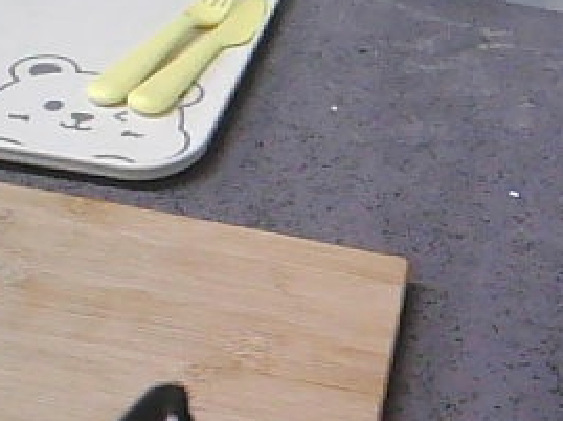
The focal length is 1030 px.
The estimated depth of the spot at (465, 135) from the camera is 0.57 m.
The camera is separated from the spot at (490, 258) by 0.48 m.
The spot at (279, 93) is at a depth of 0.59 m.
The spot at (118, 407) lies at roughly 0.37 m from the camera.
In this photo, of the spot at (434, 145) and the spot at (281, 285), the more distant one is the spot at (434, 145).
The spot at (279, 93) and the spot at (465, 135) are 0.11 m apart.
The distance of the spot at (118, 407) from the spot at (86, 317) is about 0.05 m.
